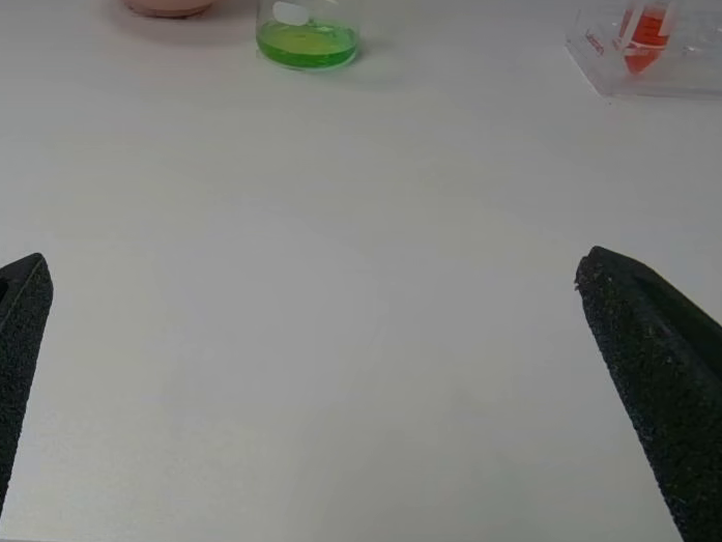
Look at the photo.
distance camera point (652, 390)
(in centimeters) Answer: Estimated at 10.5 centimeters.
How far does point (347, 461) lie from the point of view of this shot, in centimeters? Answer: Somewhere near 24.3 centimeters.
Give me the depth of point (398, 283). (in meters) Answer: It's roughly 0.318 meters from the lens.
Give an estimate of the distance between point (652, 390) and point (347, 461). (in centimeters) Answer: Somewhere around 15.6 centimeters.
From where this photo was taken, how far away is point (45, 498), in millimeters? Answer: 213 millimeters.
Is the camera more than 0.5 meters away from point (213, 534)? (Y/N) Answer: N
